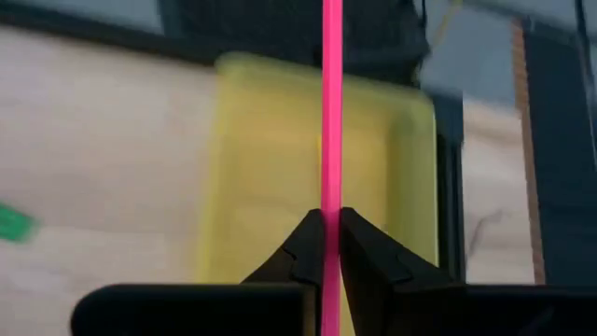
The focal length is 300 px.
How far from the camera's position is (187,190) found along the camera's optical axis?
263 millimetres

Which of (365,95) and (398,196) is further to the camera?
(398,196)

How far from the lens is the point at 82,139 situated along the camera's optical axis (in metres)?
0.250

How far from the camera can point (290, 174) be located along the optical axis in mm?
289

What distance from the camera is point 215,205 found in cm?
26.6

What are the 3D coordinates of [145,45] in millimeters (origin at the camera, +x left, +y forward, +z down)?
(140, 270, -112)

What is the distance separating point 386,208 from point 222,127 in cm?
18.0

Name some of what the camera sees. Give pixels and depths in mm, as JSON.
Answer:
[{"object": "thin pink pencil", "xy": [330, 104], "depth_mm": 98}]

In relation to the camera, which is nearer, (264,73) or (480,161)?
(264,73)

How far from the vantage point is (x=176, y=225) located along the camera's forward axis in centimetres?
25.6

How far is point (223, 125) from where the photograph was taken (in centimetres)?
28.1

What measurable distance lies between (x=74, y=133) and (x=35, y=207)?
0.064 metres

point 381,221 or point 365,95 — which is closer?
point 365,95

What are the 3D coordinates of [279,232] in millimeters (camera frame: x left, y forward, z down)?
(19, 276, 58)

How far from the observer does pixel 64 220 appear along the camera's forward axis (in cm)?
23.5

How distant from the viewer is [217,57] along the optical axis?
0.285 metres

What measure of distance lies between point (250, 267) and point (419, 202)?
160 mm

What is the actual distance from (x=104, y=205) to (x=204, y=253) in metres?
0.090
